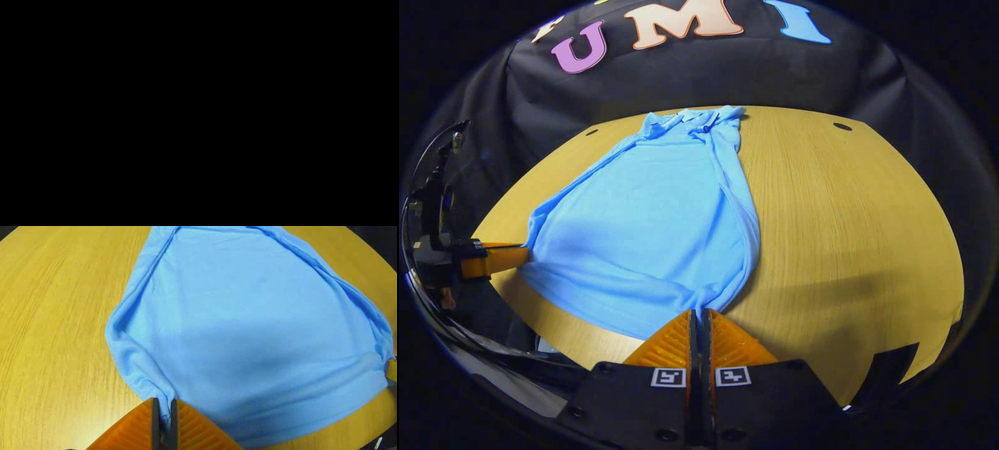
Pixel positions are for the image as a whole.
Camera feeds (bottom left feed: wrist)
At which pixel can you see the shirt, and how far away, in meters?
[246,325], 0.193 meters

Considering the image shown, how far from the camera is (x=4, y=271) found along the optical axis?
218mm

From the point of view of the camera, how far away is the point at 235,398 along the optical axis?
0.151 meters

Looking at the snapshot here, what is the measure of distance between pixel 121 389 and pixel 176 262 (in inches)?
7.24

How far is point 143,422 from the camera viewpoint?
107 mm

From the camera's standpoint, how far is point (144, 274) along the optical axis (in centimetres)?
21.7

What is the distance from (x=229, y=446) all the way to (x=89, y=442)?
0.104 metres

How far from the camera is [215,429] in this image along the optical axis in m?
0.107

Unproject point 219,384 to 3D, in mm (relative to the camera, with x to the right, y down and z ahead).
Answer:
(17, 41, 158)

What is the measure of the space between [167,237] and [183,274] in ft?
0.291

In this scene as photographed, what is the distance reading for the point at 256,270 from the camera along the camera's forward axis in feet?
0.797

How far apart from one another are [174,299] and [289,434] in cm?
18.1

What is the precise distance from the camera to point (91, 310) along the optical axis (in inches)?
7.44

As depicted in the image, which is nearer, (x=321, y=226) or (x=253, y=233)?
(x=253, y=233)

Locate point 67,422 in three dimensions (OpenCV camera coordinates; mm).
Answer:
(-100, 80, 124)

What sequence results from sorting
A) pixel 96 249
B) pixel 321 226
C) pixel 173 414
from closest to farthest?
pixel 173 414, pixel 96 249, pixel 321 226

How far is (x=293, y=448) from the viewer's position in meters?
0.130

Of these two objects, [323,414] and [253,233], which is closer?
[323,414]
